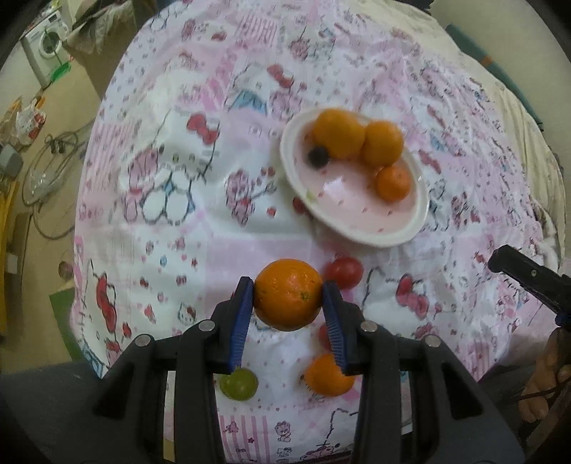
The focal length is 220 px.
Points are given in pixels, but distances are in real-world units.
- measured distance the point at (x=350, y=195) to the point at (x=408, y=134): 17.3 cm
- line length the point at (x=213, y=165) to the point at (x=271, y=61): 23.4 cm
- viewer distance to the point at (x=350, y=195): 24.6 cm
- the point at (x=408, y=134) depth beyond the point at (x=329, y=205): 6.1 cm
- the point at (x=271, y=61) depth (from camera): 28.7 cm
